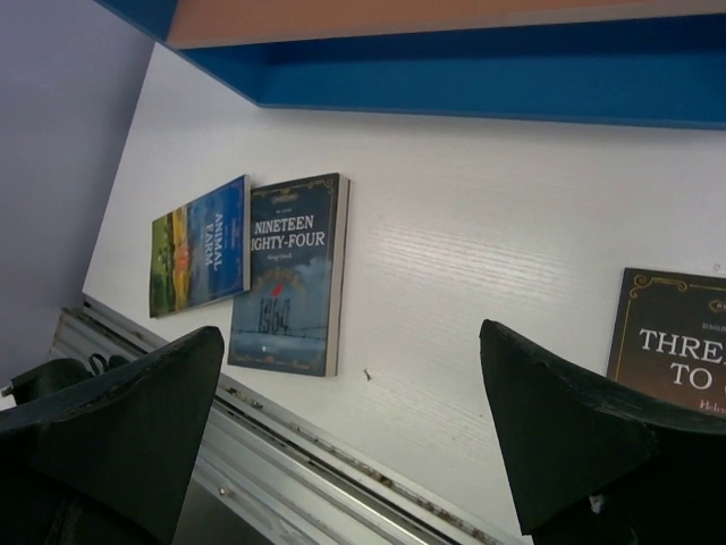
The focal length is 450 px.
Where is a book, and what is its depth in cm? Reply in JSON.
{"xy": [286, 320], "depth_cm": 47.2}
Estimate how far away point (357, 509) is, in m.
0.416
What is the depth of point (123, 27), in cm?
71.4
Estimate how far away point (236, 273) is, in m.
0.513
